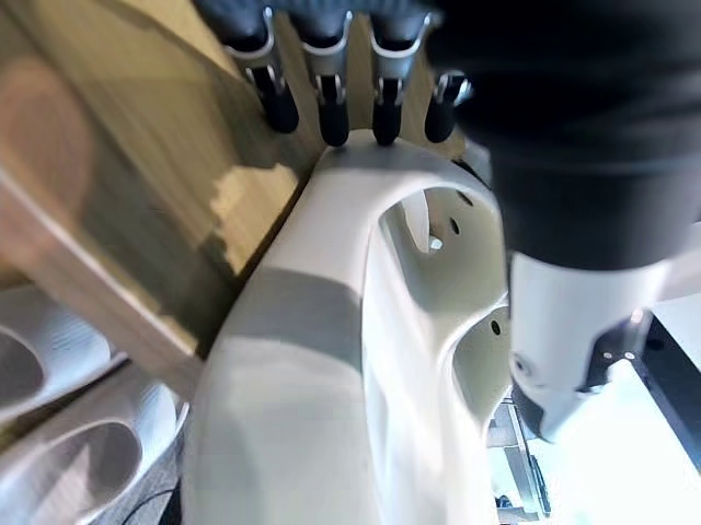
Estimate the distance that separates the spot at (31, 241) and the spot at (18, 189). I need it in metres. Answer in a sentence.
In the real scene, the spot at (31, 241) and the spot at (18, 189) are separated by 0.012 meters, point to point.
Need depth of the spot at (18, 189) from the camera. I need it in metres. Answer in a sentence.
Looking through the camera, the spot at (18, 189) is about 0.065 meters away.
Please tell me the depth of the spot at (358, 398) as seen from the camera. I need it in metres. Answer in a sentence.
In this image, the depth of the spot at (358, 398) is roughly 0.073 meters.
